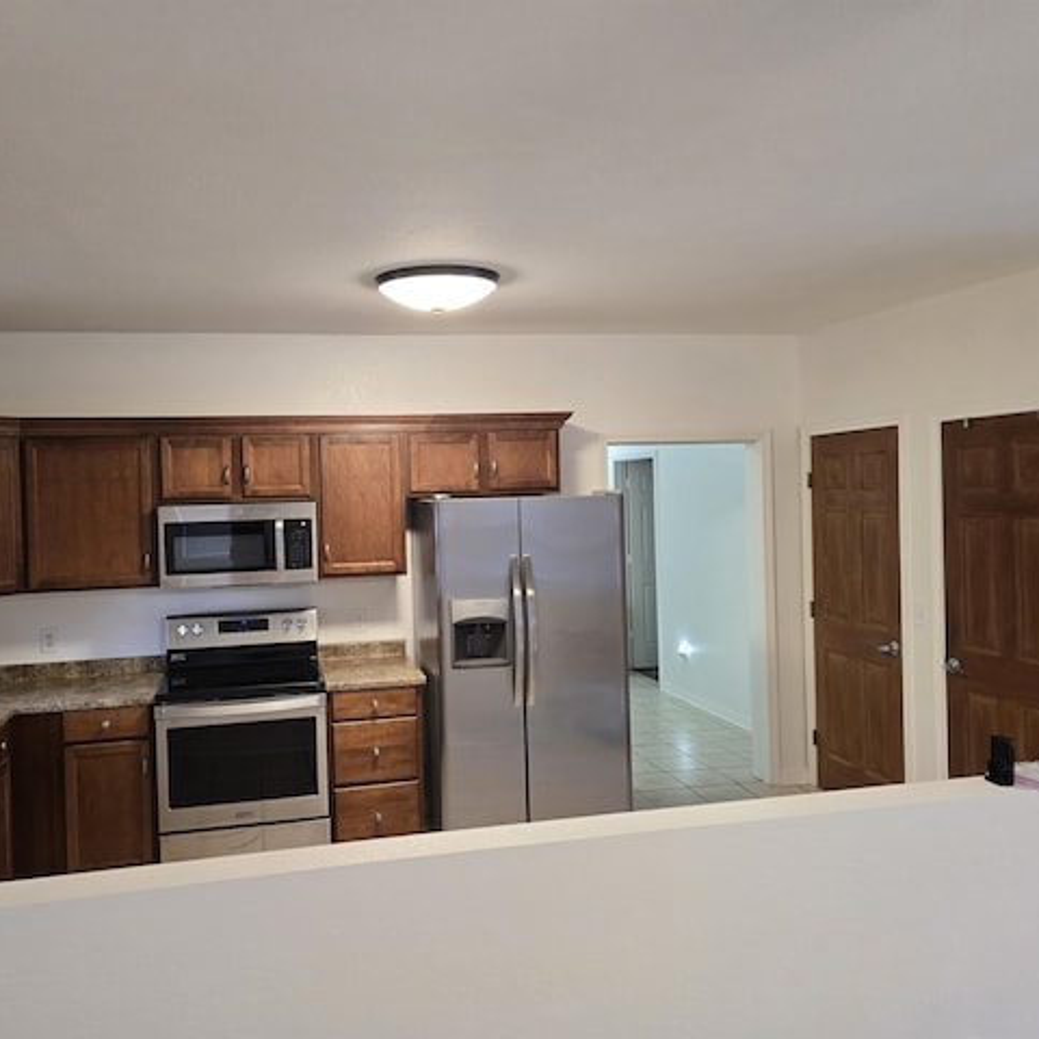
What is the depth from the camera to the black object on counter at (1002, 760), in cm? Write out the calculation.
Edge pixels: (1003, 734), (999, 785)
Physical span across the line of sight: about 11.0 cm
Span in pixels = sqrt((1003 - 999)^2 + (785 - 734)^2) = 51 px
Focal length: about 890 px
Distance from the camera = focal length * physical span / span in pixels = 890 * 11.0 / 51 = 192.0 cm
